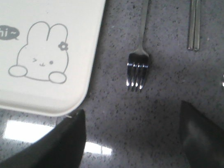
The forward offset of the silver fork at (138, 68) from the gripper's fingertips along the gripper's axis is 12.5 centimetres.
